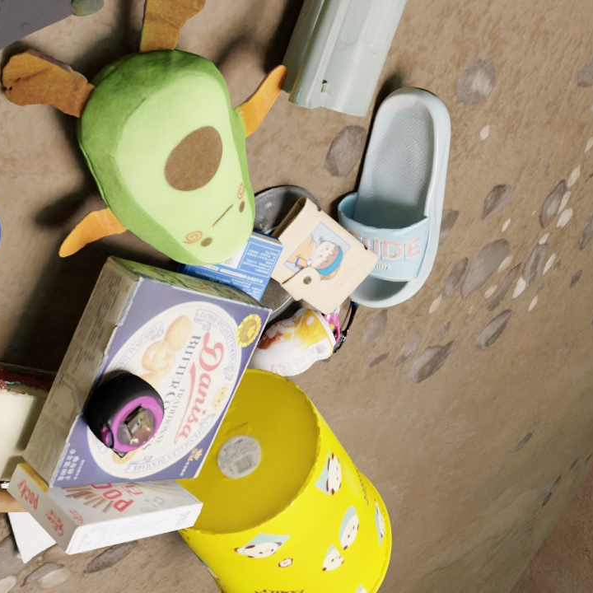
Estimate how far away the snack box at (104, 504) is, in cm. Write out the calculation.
Opposite edges: (7, 490), (201, 512)
Physical size: about 16.5 cm
Apparent size = sqrt((201 - 7)^2 + (512 - 490)^2) = 195 px
Focal length: about 760 px
Depth = focal length * physical size / apparent size = 760 * 16.5 / 195 = 64.3 cm
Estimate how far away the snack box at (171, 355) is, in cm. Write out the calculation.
Opposite edges: (183, 273), (93, 485)
Physical size: about 19.6 cm
Apparent size = sqrt((183 - 93)^2 + (485 - 273)^2) = 230 px
Depth = focal length * physical size / apparent size = 760 * 19.6 / 230 = 64.8 cm
